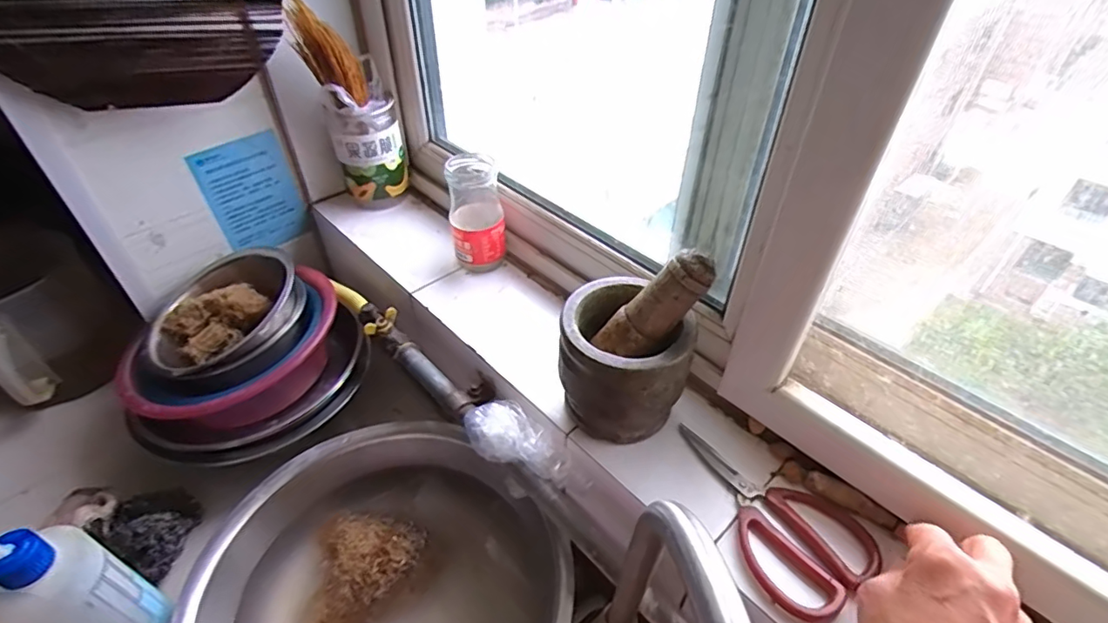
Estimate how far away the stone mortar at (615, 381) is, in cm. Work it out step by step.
Opposite edges: (628, 276), (628, 444)
True span ≈ 14.1 cm
Span in pixels = 444 − 276 = 168 px
Focal length ≈ 540 px
Distance from the camera = focal length × true span ÷ span in pixels = 540 × 14.1 ÷ 168 = 45.3 cm
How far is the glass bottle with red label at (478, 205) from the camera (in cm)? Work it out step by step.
Opposite edges: (469, 153), (482, 272)
True span ≈ 13.3 cm
Span in pixels = √((482 − 469)² + (272 − 153)²) = 120 px
Distance from the camera = focal length × true span ÷ span in pixels = 540 × 13.3 ÷ 120 = 59.9 cm
